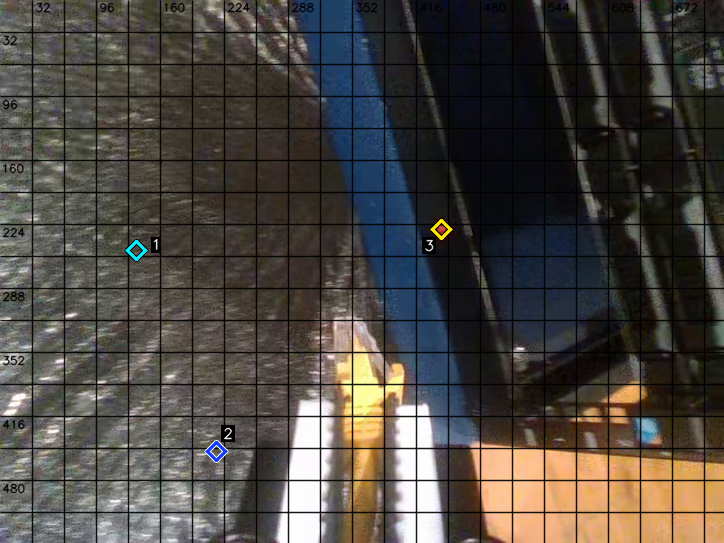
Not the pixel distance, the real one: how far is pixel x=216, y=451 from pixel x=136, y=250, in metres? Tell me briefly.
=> The straight-line distance between pixel x=216, y=451 and pixel x=136, y=250 is 0.096 m.
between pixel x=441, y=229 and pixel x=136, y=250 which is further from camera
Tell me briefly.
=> Of pixel x=441, y=229 and pixel x=136, y=250, the one farther from the camera is pixel x=441, y=229.
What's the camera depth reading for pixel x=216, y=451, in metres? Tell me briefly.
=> Pixel x=216, y=451 lies at roughly 0.309 m from the camera.
